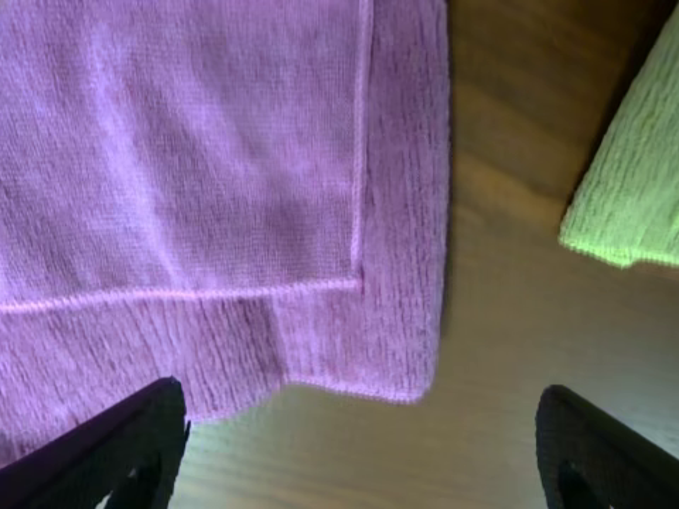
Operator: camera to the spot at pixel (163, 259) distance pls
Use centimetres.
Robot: Close to 19.2 centimetres.
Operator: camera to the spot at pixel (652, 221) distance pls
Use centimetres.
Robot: Somewhere near 18.1 centimetres.
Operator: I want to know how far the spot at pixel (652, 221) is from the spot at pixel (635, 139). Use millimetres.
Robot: Somewhere around 35 millimetres.
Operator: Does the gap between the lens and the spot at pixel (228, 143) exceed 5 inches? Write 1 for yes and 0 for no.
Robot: 1
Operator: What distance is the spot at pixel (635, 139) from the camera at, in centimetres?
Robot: It's 17.1 centimetres away.
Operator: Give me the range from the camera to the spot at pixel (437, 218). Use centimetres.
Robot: Its depth is about 19.4 centimetres.
